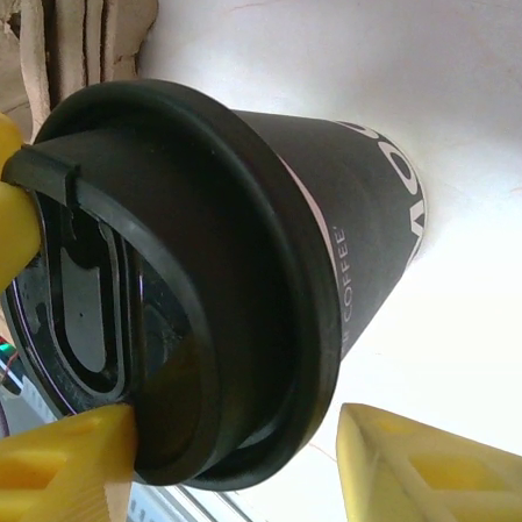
<question>Left or right of the claw is the black lid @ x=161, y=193?</question>
<answer>Left, I think.</answer>
<question>Up or down relative to the camera picture to get the arm pointing at the black lid?</question>
<answer>Up in the wrist-cam view.</answer>
